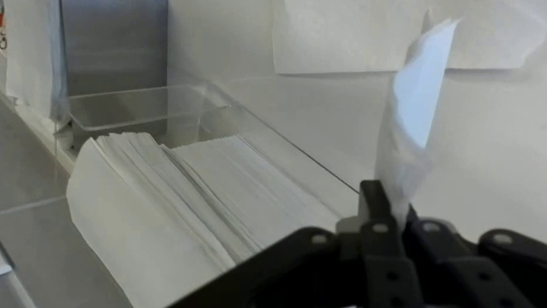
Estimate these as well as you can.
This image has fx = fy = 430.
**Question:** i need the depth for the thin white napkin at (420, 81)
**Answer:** 155 mm or so.

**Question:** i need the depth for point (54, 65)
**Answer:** 442 mm or so.

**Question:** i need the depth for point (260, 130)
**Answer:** 433 mm or so.

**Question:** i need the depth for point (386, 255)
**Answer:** 106 mm or so.

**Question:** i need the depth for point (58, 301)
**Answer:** 365 mm or so.

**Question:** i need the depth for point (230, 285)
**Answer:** 100 mm or so.

